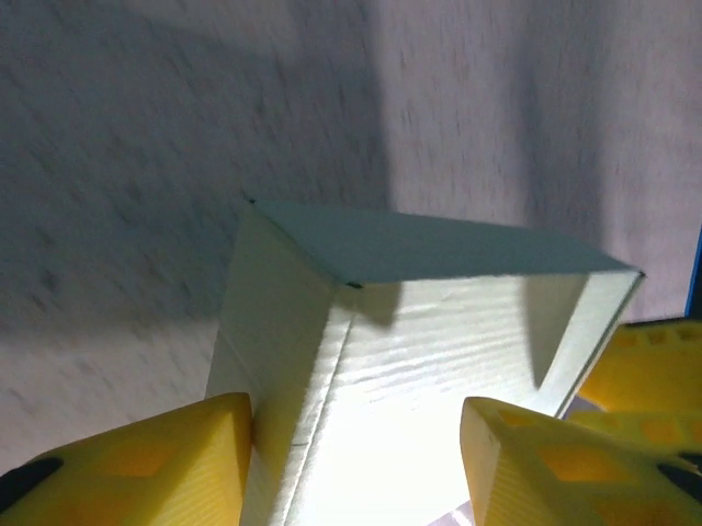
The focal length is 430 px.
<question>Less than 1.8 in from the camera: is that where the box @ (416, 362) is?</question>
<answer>no</answer>
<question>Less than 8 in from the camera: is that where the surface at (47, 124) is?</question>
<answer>yes</answer>
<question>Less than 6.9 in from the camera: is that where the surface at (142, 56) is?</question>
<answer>yes</answer>
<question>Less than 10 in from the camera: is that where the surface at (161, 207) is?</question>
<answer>yes</answer>
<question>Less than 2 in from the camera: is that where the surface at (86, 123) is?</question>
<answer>no</answer>
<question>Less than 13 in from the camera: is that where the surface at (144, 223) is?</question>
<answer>yes</answer>
